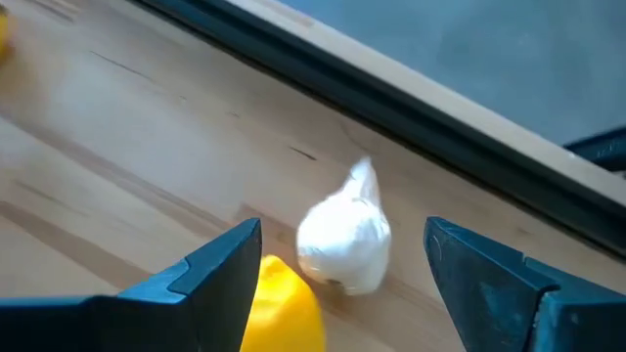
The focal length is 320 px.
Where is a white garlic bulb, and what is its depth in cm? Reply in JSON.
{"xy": [344, 234], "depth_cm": 13.0}
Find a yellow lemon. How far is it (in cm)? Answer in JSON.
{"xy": [286, 326], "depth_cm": 12.1}
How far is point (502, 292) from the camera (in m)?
0.069
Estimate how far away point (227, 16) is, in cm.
17.4
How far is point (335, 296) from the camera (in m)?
0.164
